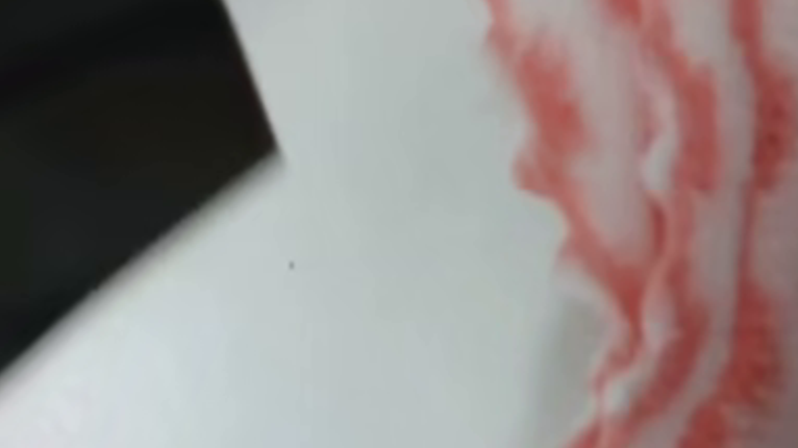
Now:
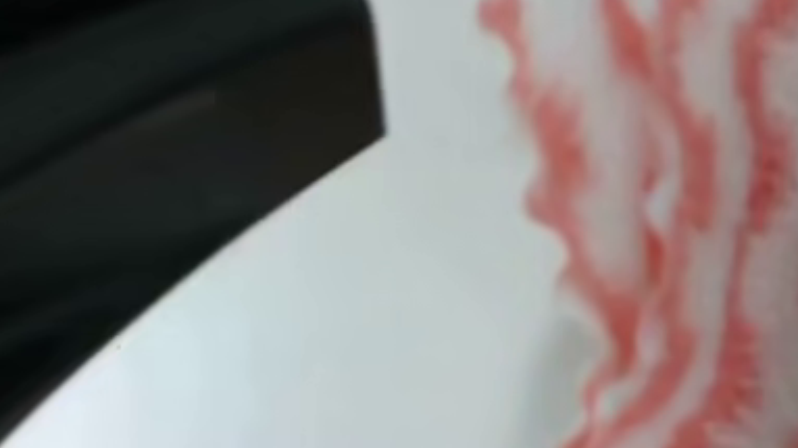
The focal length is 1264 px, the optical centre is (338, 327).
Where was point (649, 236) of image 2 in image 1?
[650, 202]
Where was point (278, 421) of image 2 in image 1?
[257, 431]
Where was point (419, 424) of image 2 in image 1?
[407, 424]
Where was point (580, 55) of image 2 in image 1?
[556, 8]
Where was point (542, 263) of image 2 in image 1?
[529, 240]
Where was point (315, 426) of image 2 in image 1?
[296, 433]
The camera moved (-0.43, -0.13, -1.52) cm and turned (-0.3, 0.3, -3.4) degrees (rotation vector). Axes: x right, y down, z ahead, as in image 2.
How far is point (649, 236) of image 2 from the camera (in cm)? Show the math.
In image 1: (650, 202)
Lens distortion: small
Corrected for the turn = (650, 202) rotated by (0.3, -0.3, 3.4) degrees = (650, 214)
Shift in y = 214 - 236 = -22 px
Pixels from centre = 214 - 327 = -113 px
Depth = (focal length * move down - pixels from centre * move ahead) / shift = (1264 * (-0.13) - (-113) * (-1.52)) / (-22) = (-164.32 - 171.76) / (-22) = -336.08 / (-22) = 15.3 cm
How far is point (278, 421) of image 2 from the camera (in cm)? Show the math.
In image 1: (257, 431)
Lens distortion: small
Corrected for the turn = (257, 431) rotated by (0.3, -0.3, 3.4) degrees = (245, 419)
Shift in x = 245 - 278 = -33 px
Pixels from centre = 245 - 338 = -93 px
Depth = (focal length * move right - pixels from centre * move ahead) / shift = (1264 * (-0.43) - (-93) * (-1.52)) / (-33) = (-543.52 - 141.36) / (-33) = -684.88 / (-33) = 20.8 cm
